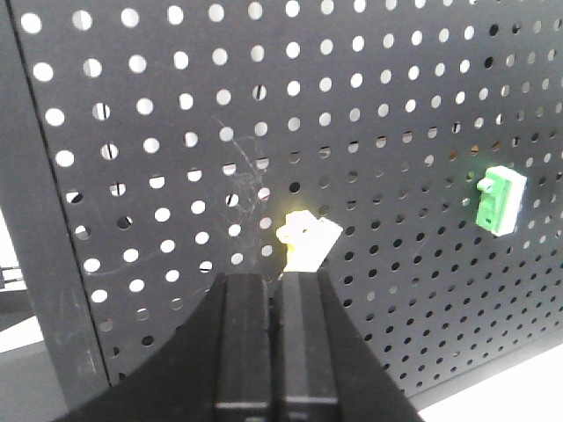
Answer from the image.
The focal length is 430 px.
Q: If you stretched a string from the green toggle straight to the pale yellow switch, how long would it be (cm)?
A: 11.9 centimeters
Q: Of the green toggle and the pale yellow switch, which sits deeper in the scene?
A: the green toggle
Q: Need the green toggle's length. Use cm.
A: 3.8 centimeters
